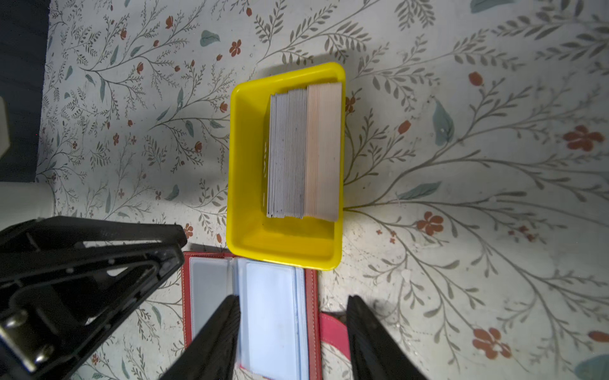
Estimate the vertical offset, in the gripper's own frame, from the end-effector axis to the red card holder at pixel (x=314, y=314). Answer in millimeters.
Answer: 81mm down
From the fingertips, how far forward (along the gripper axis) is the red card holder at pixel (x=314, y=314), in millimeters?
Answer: 53mm
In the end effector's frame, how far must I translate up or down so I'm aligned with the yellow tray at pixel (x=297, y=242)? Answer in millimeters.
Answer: 33mm down
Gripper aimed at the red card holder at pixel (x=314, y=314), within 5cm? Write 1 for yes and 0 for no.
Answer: 0
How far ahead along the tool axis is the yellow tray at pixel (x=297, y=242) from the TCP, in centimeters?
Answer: 8cm
